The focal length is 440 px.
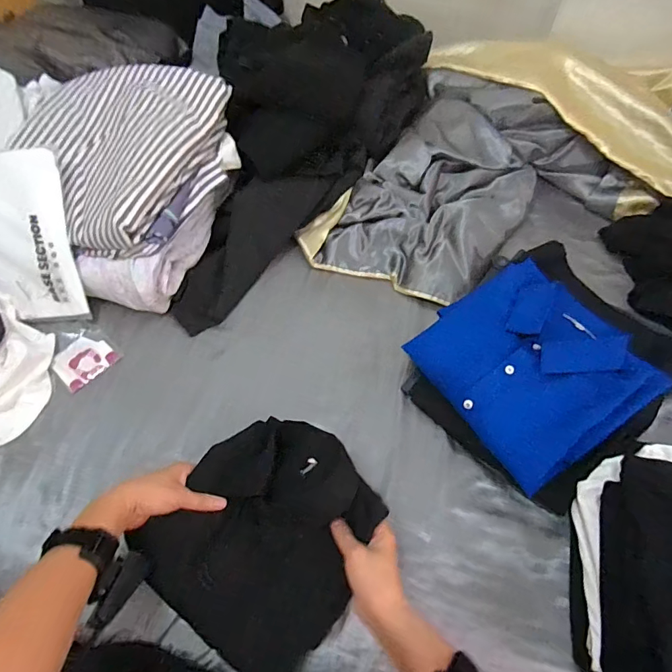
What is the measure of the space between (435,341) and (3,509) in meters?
0.618

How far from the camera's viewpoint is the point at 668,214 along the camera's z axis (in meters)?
0.827

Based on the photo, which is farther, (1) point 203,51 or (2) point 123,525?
(1) point 203,51

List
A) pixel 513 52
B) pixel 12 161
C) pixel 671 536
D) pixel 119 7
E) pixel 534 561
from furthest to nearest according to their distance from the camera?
pixel 119 7 > pixel 513 52 > pixel 12 161 > pixel 534 561 > pixel 671 536

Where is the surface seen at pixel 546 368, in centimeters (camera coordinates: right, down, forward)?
(29.8, 4.6, 61.4)

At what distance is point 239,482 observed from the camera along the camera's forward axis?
1.799ft

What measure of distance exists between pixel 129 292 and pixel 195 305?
0.325ft

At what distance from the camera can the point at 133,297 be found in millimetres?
715

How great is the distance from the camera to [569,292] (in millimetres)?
701

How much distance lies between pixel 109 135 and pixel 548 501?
86.5 cm

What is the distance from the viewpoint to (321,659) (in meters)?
0.496

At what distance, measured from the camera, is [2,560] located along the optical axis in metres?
0.562

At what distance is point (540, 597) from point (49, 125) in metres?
0.996

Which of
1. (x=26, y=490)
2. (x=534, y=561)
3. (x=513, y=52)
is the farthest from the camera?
(x=513, y=52)

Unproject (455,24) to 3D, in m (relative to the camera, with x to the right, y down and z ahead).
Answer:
(0.352, -0.914, 1.315)

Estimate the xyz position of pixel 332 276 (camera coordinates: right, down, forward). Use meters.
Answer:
(-0.005, -0.105, 0.799)

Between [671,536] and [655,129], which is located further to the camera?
[655,129]

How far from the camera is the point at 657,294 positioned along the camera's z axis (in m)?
0.769

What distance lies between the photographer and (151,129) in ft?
2.471

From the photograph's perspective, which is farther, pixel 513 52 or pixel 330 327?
pixel 513 52

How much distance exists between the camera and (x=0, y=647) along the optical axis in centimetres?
33.9

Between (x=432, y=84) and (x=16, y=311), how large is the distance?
91.0 cm

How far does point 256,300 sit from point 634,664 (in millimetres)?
679
